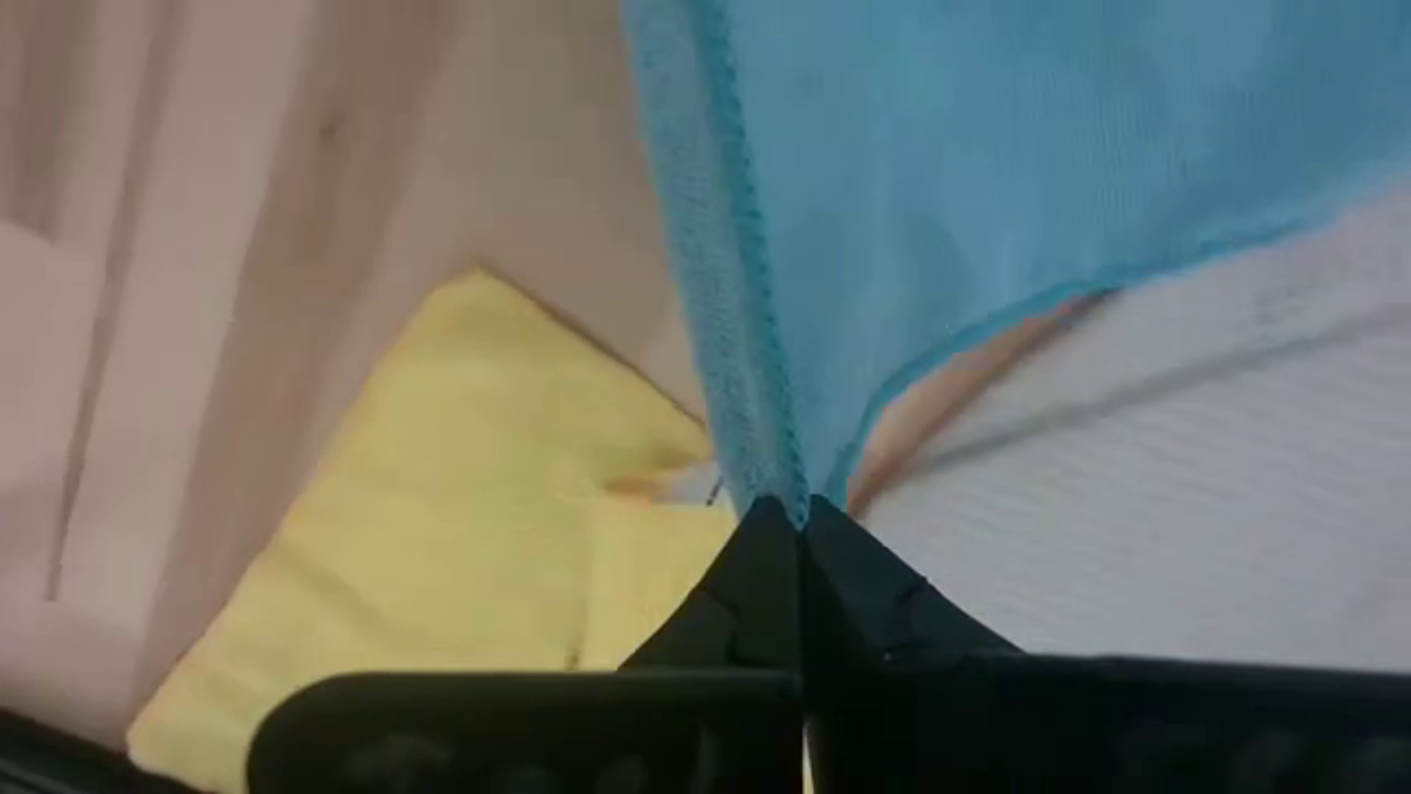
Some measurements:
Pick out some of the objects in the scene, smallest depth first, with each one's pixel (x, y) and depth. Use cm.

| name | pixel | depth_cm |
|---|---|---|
| white cloth | [1215, 464] | 24.4 |
| yellow cloth | [481, 503] | 26.3 |

